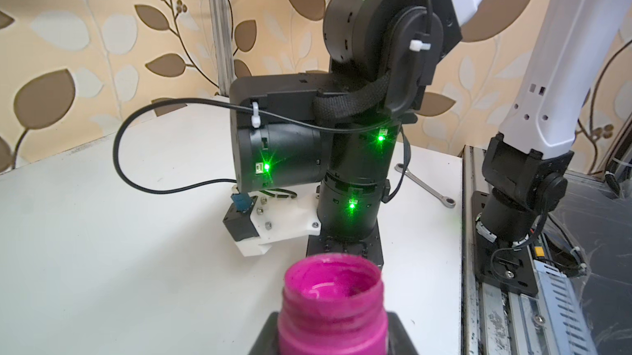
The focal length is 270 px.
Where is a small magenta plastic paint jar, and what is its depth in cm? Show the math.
Pixel: (333, 314)
Edge pixels: (278, 335), (387, 335)
Size in the image = 387 - 278 = 109 px
Real size ≈ 2.7 cm
Depth = focal length · real size / size in the image = 270 · 2.7 / 109 = 6.7 cm
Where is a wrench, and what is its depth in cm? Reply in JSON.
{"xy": [448, 201], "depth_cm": 47.6}
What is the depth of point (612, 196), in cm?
53.1
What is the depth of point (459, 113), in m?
0.662
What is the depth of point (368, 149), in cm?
20.8
